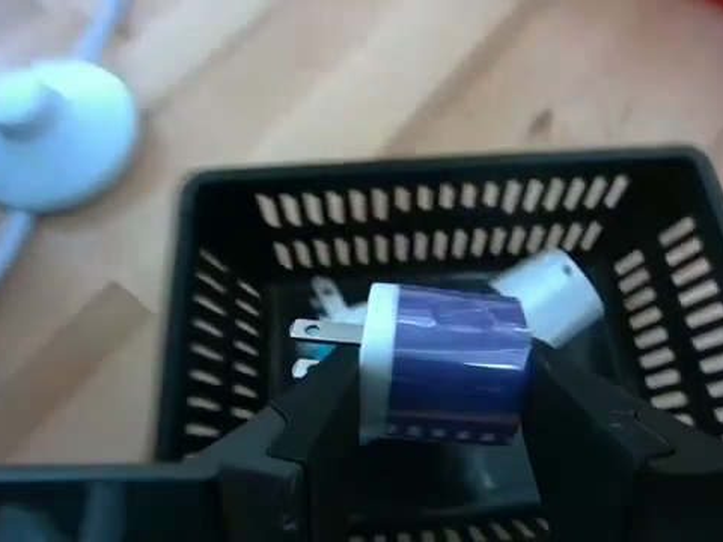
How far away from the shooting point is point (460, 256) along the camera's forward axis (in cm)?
17.7

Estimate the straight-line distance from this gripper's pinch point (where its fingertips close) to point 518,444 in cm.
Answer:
6.7

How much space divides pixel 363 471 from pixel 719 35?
0.856ft

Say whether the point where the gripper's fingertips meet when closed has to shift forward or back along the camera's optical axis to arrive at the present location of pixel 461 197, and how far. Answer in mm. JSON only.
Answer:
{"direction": "forward", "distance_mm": 42}

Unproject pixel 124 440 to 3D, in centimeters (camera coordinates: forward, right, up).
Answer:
(16.3, -7.7, -5.5)

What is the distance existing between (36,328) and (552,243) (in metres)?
0.186

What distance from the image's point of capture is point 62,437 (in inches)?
6.48

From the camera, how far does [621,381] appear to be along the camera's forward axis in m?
0.162

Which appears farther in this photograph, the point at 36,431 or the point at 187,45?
the point at 187,45

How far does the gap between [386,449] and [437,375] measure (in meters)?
0.074

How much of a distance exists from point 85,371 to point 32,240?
0.194ft

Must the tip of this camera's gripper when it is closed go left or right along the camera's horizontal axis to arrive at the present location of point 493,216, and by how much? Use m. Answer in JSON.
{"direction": "right", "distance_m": 0.026}

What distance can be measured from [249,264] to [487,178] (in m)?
0.081

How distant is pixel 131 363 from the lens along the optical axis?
173 millimetres

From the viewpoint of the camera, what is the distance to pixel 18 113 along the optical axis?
188 millimetres

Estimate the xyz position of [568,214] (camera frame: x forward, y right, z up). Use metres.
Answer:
(0.159, 0.070, 0.019)

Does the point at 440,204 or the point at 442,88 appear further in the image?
the point at 442,88

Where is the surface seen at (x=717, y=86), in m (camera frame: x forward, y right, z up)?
(0.214, 0.166, 0.086)

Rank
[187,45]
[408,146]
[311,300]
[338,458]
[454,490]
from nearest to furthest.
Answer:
[338,458] < [454,490] < [311,300] < [408,146] < [187,45]

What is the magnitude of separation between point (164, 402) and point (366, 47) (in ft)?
0.596

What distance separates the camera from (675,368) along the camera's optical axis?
0.145m

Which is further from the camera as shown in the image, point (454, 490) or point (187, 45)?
point (187, 45)

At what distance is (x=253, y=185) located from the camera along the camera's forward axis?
5.54 inches

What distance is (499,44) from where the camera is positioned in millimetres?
227

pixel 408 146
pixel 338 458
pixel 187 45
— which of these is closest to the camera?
pixel 338 458

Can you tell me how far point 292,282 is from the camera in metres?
0.181

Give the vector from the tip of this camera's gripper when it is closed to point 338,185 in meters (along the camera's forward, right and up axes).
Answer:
(0.035, -0.024, 0.045)
